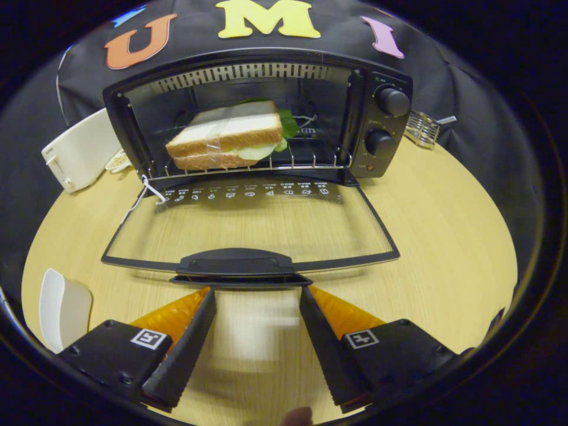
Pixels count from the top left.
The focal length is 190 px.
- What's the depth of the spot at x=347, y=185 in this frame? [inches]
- 8.9 in
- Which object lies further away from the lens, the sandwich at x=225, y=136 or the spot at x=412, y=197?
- the spot at x=412, y=197
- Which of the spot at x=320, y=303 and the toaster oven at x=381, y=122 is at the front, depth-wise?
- the spot at x=320, y=303
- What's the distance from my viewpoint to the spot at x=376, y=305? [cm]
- 14.3 cm
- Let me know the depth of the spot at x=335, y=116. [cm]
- 20.5 cm
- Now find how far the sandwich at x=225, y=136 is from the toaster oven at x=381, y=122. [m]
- 0.171 m
